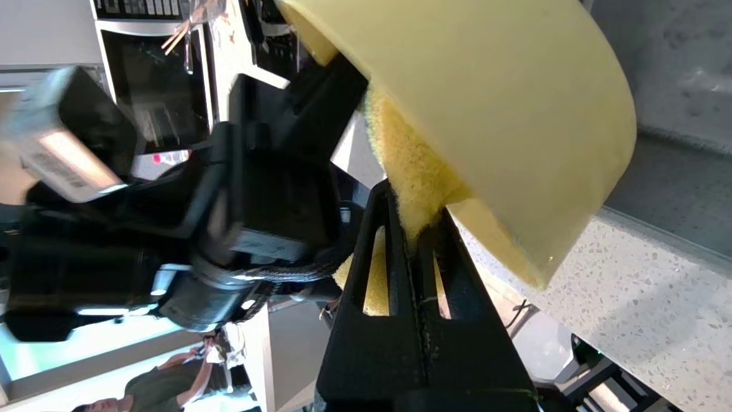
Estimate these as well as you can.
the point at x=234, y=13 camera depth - 0.93 metres
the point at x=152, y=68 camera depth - 1.15 metres
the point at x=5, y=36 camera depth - 1.29 metres
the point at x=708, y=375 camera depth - 0.24 metres
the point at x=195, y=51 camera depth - 1.17 metres
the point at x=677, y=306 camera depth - 0.25 metres
